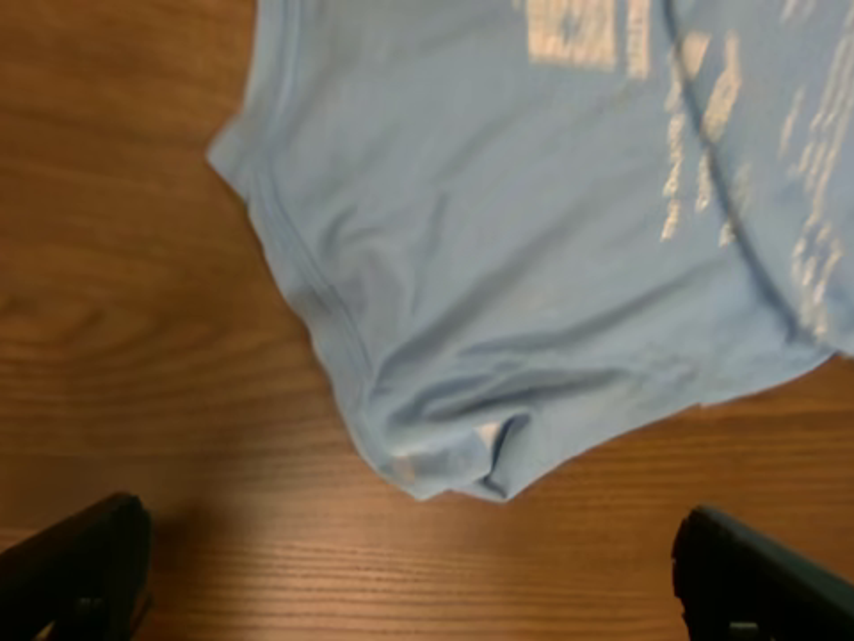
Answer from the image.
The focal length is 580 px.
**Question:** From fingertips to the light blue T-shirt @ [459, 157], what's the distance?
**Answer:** 24.5 cm

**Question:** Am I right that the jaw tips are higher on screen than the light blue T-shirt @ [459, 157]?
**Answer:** no

